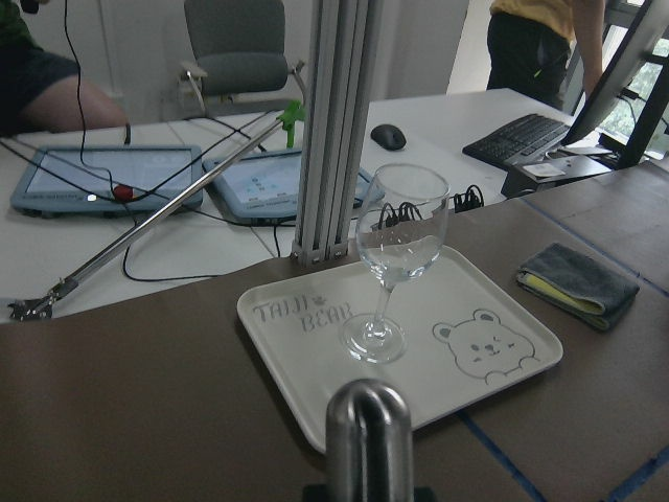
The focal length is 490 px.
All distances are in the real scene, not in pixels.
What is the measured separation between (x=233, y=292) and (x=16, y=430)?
0.271 meters

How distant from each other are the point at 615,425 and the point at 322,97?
455mm

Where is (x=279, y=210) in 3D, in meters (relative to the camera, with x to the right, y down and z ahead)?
(-0.095, -0.074, 0.836)

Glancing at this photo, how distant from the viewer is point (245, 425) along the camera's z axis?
465mm

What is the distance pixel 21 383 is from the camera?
481 mm

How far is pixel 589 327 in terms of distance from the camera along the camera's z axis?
63.3 cm

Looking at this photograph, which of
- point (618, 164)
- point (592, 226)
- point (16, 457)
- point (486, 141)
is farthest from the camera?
point (486, 141)

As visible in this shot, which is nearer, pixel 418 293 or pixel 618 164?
pixel 418 293

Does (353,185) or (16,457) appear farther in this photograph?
(353,185)

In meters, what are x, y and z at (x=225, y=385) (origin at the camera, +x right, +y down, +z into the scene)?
(-0.113, 0.136, 0.503)

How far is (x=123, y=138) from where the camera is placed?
3.567ft

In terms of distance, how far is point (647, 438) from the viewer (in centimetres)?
48.5

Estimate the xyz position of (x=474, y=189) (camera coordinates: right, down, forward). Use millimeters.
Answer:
(294, -136, 1028)

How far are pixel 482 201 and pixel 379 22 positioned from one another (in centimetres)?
54.0

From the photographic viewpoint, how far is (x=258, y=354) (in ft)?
1.780

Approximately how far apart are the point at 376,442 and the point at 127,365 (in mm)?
461

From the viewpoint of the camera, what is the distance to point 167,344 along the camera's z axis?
0.543 meters

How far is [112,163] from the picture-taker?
38.04 inches

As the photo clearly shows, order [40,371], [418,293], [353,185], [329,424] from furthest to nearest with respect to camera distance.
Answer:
[418,293] > [353,185] > [40,371] > [329,424]

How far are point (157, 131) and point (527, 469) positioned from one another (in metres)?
1.064

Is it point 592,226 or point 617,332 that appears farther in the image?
point 592,226

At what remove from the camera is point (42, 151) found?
3.238 ft

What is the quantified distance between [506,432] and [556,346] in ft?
0.496
